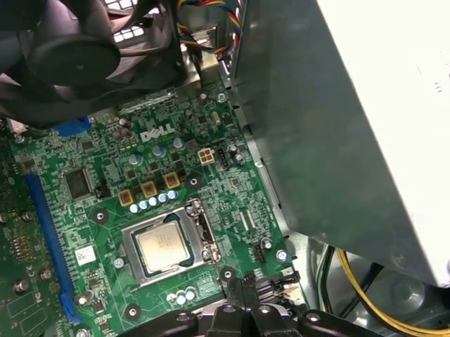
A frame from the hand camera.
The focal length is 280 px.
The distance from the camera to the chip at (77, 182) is 0.210 m.
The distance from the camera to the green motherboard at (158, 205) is 0.212 m.
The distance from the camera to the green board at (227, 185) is 0.217 m.
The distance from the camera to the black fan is 0.120 m.
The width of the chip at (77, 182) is 0.016 m.
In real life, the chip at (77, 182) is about 0.022 m long.
